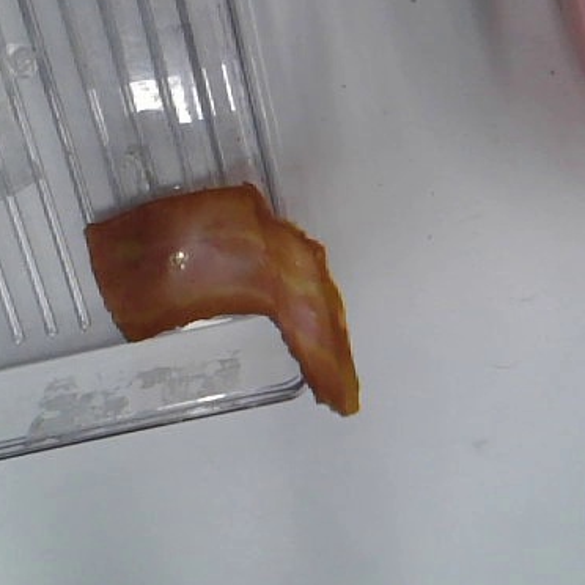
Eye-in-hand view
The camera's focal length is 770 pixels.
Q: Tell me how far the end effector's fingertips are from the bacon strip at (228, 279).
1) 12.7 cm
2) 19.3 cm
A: 1
